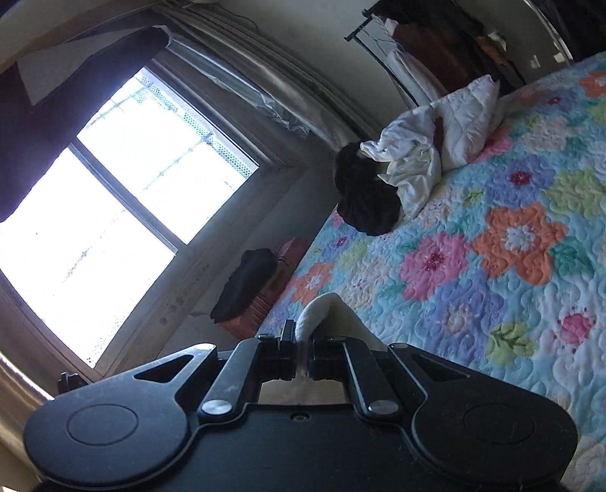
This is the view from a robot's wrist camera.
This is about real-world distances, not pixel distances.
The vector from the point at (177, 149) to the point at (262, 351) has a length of 154.5 cm.
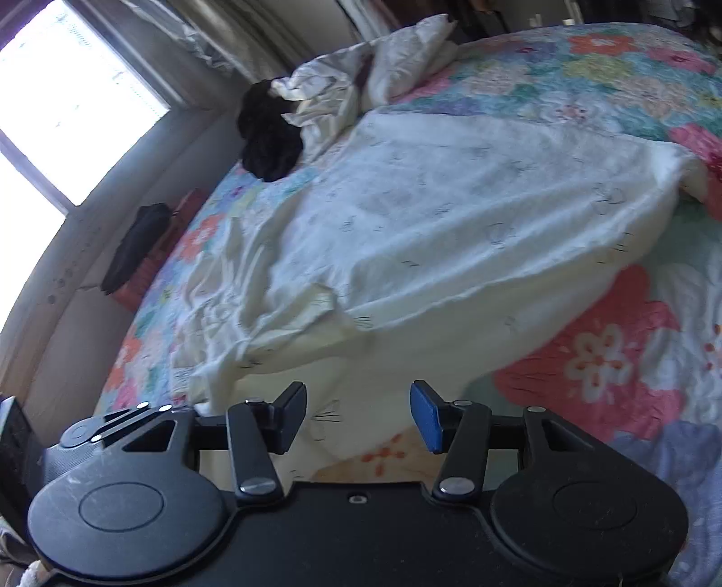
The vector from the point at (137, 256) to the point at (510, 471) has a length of 100.3 cm.
